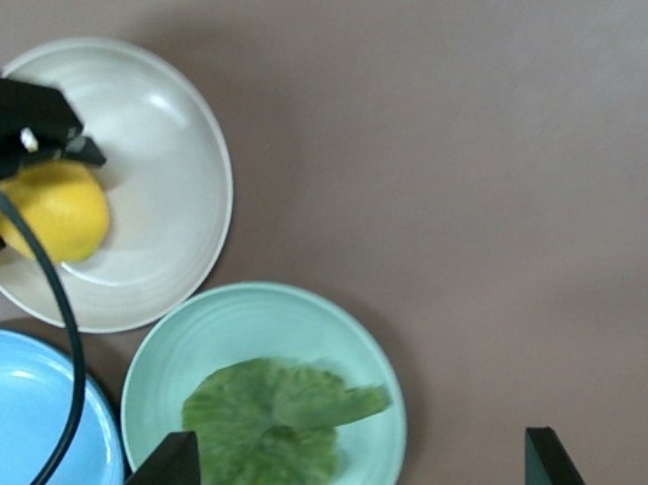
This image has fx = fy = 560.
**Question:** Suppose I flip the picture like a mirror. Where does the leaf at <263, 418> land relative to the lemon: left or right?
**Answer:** Left.

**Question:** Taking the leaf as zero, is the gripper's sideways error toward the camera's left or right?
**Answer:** Right.

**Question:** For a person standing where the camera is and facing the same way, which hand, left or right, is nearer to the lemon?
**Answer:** Left.

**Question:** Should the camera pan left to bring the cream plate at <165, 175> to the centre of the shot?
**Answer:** Yes.

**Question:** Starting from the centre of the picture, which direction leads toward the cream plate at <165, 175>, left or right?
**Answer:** Left.

